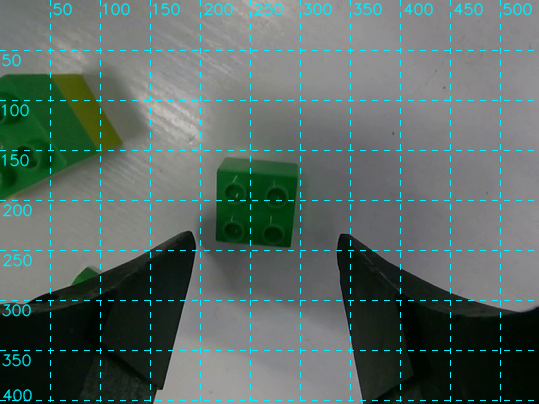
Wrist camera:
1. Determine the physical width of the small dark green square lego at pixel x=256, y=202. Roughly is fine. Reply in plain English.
It measures about 31mm.
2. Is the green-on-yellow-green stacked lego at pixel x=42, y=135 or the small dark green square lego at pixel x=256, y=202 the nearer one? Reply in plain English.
The green-on-yellow-green stacked lego.
